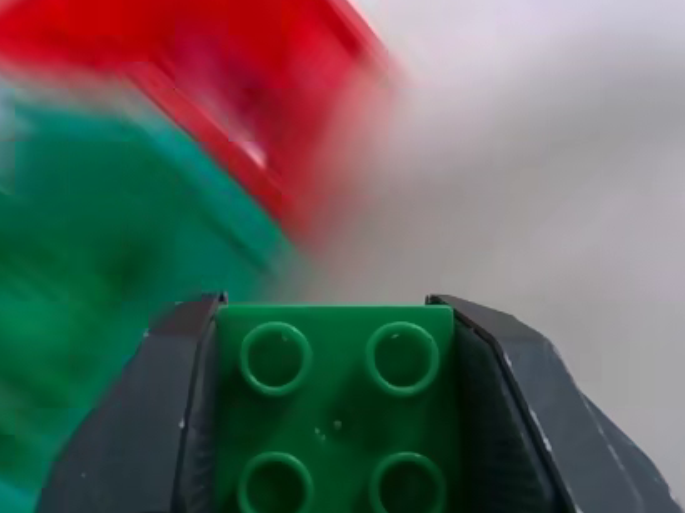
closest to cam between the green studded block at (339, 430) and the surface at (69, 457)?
The surface at (69, 457)
